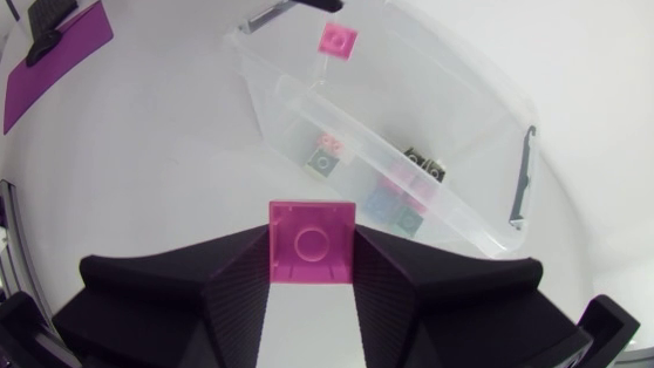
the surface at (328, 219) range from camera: 100 millimetres
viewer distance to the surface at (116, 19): 359 millimetres
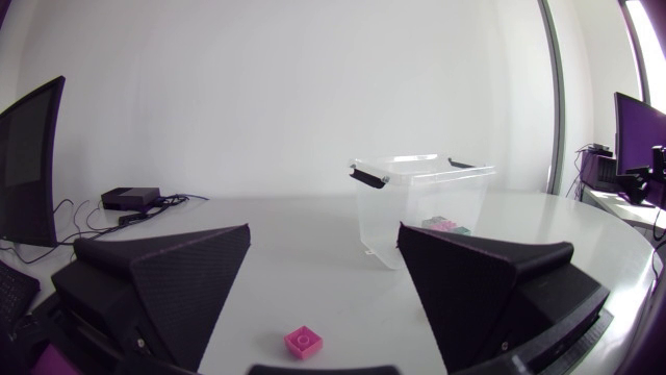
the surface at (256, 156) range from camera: 791 millimetres
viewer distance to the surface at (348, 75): 760 millimetres
